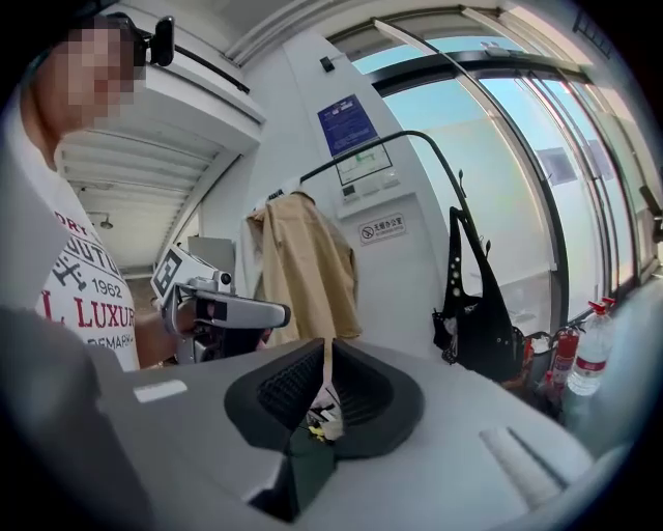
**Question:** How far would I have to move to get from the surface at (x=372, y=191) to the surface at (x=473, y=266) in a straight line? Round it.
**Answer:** About 0.75 metres, straight-line.

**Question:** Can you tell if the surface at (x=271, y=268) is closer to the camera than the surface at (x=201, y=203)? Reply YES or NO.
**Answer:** YES

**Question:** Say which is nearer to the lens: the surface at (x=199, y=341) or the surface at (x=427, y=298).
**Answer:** The surface at (x=199, y=341), it seems.

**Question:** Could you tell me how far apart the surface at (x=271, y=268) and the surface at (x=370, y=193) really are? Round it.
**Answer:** Looks like 0.64 metres.

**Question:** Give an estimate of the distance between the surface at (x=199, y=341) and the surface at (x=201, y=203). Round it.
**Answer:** About 2.50 metres, straight-line.

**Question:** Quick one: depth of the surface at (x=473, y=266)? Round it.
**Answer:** Depth: 0.74 metres.

